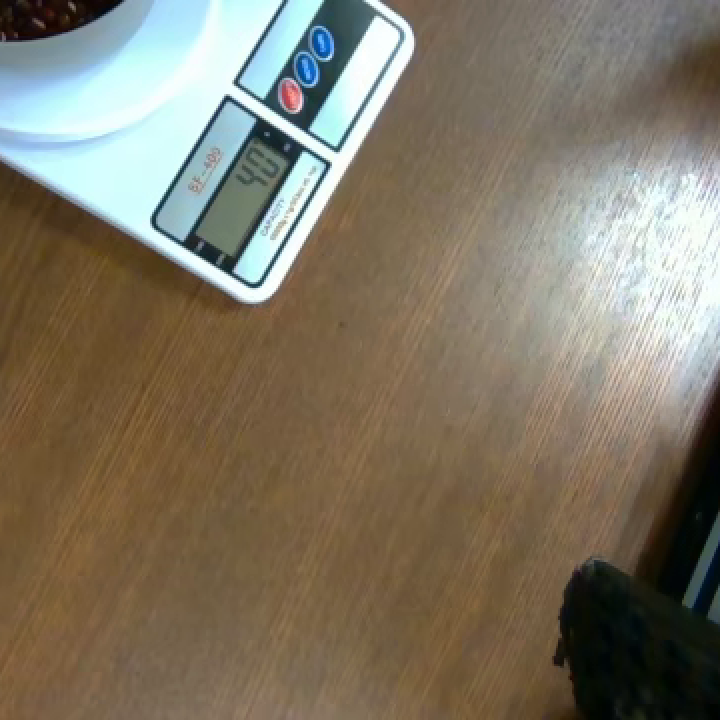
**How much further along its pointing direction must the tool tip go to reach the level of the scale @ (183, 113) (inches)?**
9.0

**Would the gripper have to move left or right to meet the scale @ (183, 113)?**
left

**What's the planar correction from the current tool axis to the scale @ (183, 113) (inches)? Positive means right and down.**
-1.5, -1.8

